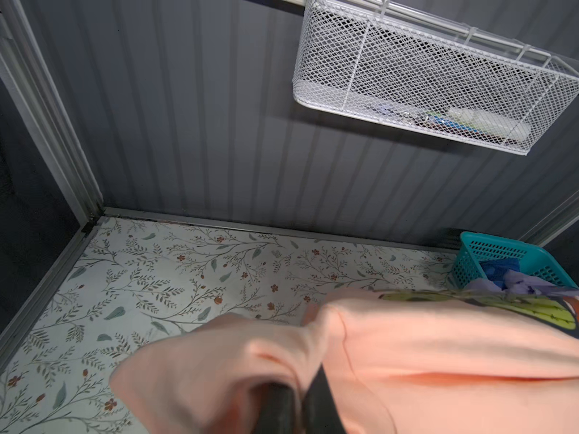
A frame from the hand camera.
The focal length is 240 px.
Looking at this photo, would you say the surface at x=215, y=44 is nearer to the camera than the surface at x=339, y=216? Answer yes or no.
Yes.
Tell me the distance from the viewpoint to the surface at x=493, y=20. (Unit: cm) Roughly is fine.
37cm.
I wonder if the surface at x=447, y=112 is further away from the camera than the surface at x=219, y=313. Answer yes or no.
No.
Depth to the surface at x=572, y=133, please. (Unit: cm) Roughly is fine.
50cm.
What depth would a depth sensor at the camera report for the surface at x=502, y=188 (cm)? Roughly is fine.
59cm.
